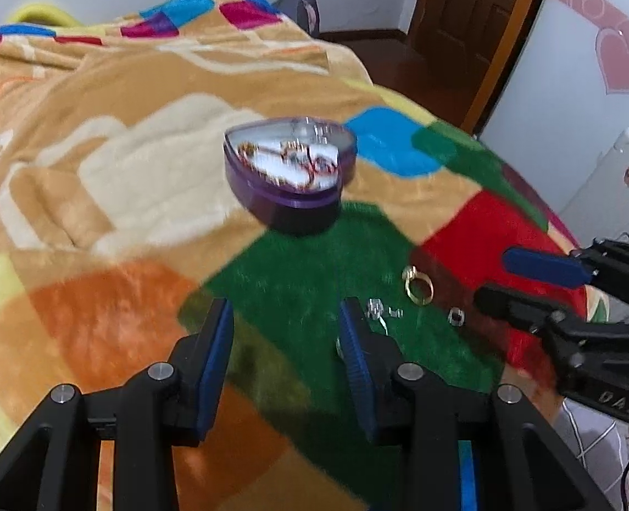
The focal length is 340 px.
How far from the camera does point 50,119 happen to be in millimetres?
237

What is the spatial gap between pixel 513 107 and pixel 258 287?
1223 mm

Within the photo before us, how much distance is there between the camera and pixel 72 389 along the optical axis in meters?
0.07

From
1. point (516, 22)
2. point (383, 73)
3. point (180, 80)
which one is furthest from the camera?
point (383, 73)

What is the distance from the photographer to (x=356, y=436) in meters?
0.15

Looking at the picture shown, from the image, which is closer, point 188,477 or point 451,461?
point 451,461

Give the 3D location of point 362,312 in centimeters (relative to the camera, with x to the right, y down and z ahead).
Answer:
(1.6, 2.0, 11.4)

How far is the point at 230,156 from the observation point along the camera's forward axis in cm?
22.1

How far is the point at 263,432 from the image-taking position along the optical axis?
14.0cm

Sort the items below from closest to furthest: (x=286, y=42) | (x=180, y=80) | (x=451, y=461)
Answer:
(x=451, y=461), (x=180, y=80), (x=286, y=42)

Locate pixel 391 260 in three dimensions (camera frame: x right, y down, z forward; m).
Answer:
(0.051, 0.004, 0.221)

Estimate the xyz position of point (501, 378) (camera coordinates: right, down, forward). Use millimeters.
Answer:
(117, 79, 177)

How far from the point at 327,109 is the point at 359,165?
0.08m

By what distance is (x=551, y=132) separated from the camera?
893 millimetres

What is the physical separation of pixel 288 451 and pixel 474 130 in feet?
4.36

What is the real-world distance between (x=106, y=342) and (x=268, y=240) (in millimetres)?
119

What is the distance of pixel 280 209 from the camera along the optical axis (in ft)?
0.68

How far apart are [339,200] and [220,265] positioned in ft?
0.29

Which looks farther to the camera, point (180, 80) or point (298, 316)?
point (180, 80)

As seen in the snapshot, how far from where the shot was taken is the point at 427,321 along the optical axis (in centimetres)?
19.6

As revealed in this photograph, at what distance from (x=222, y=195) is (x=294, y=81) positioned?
19.1cm

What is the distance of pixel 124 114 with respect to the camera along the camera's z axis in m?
0.26

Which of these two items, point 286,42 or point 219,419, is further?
point 286,42
